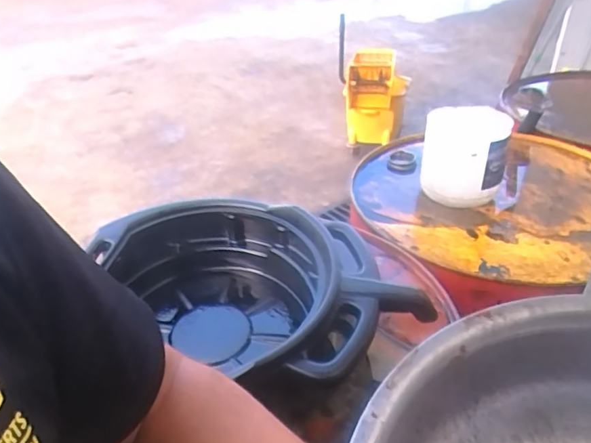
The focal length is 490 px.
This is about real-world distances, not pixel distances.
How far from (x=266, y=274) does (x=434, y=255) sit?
29.1cm

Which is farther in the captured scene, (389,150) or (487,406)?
(389,150)

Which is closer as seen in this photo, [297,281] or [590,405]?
[590,405]

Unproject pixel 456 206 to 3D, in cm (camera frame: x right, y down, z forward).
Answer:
(30.3, -2.9, 94.9)

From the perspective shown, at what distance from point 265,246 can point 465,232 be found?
35.6cm

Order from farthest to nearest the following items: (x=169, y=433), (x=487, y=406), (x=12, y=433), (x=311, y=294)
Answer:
(x=311, y=294)
(x=487, y=406)
(x=169, y=433)
(x=12, y=433)

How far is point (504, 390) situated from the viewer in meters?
0.540

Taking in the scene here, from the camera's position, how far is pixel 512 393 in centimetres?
53.9

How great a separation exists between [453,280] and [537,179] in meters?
0.415

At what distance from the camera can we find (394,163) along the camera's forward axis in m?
1.114

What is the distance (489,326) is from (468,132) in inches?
20.81

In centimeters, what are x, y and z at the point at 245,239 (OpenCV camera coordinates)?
(-8.5, 3.0, 82.7)

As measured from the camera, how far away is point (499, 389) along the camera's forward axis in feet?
1.774

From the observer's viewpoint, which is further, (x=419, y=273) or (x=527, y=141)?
(x=527, y=141)

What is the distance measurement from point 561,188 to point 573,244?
0.195 meters

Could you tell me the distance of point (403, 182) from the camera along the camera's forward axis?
1064mm

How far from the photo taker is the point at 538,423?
0.549 metres

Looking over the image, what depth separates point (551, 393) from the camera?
0.537 m

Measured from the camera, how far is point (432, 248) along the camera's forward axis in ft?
2.881

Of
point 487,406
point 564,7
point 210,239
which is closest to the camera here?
point 487,406

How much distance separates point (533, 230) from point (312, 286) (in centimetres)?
42.9

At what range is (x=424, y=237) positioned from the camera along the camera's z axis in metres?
0.908

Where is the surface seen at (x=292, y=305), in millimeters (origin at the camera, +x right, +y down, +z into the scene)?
(-6, 130, 766)
